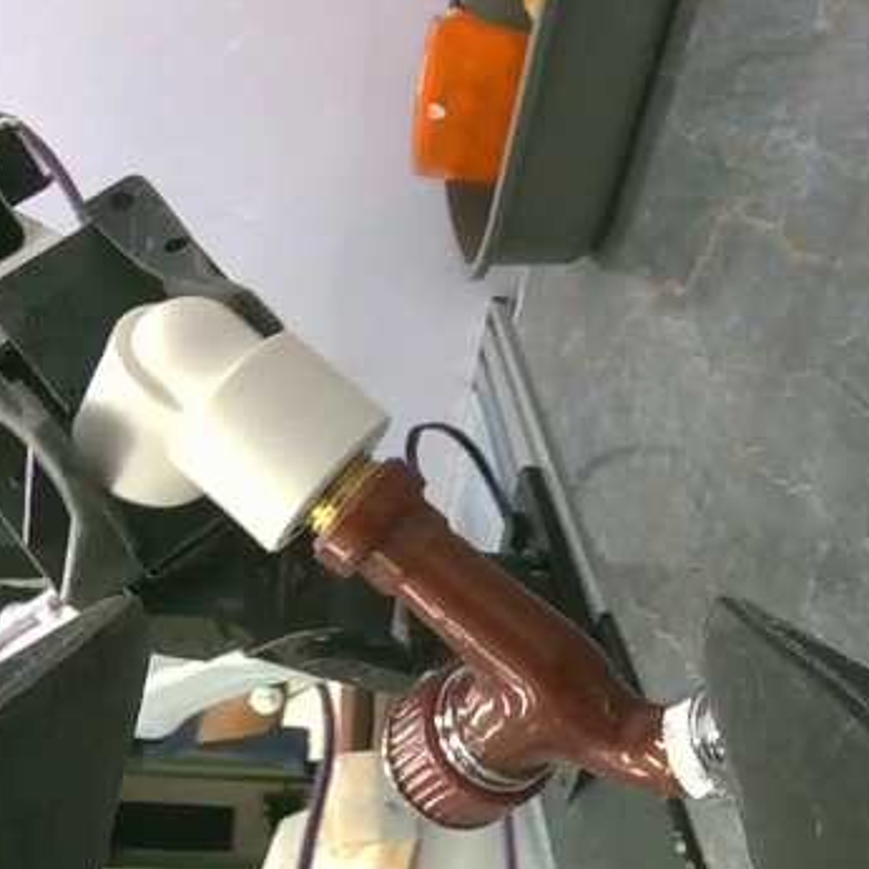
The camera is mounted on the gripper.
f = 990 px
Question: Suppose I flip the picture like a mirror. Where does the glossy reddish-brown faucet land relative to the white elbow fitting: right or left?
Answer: left

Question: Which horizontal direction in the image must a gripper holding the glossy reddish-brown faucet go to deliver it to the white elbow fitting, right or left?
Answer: left

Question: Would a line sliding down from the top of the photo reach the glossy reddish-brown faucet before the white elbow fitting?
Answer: no

